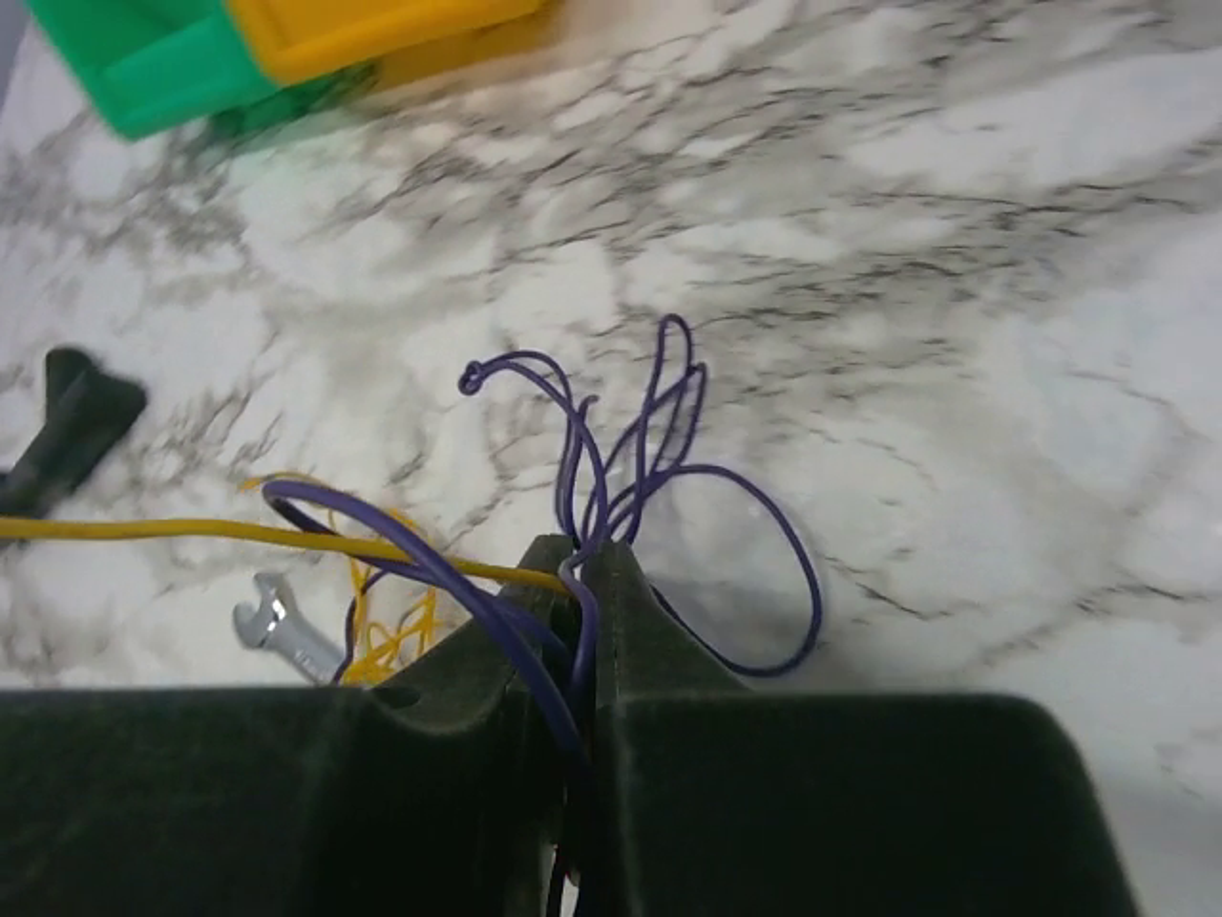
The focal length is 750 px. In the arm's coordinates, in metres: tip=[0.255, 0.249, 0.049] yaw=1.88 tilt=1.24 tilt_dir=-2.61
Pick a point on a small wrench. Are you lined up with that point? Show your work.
Small wrench: at (277, 629)
Spot straight below the gripper: (670, 582)
Error right in the picture ≈ -0.144 m
Error up in the picture ≈ -0.004 m
Picture right, in the arm's axes = (cos(yaw), sin(yaw)) = (cos(1.88), sin(1.88)) = (-0.304, 0.953)
Picture up, in the arm's axes = (-sin(yaw), cos(yaw)) = (-0.953, -0.304)
Move = error right · picture right + error up · picture up = -0.144 · (-0.304, 0.953) + (-0.004) · (-0.953, -0.304) = (0.048, -0.136) m
Goal = tip + move = (0.255, 0.249) + (0.048, -0.136) = (0.303, 0.113) m
Distance to move = √(0.048² + (-0.136)²) = 0.144 m
Lined up (within 0.02 m)? 0.144 ≥ 0.02, so no
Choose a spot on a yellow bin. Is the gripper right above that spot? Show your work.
Yellow bin: at (298, 39)
Spot straight below the gripper: (670, 582)
Error right in the picture ≈ -0.110 m
Error up in the picture ≈ 0.186 m
Picture right, in the arm's axes = (cos(yaw), sin(yaw)) = (cos(1.88), sin(1.88)) = (-0.304, 0.953)
Picture up, in the arm's axes = (-sin(yaw), cos(yaw)) = (-0.953, -0.304)
Move = error right · picture right + error up · picture up = -0.110 · (-0.304, 0.953) + 0.186 · (-0.953, -0.304) = (-0.144, -0.161) m
Goal = tip + move = (0.255, 0.249) + (-0.144, -0.161) = (0.111, 0.088) m
Distance to move = √((-0.144)² + (-0.161)²) = 0.216 m
Lined up (within 0.02 m)? 0.216 ≥ 0.02, so no
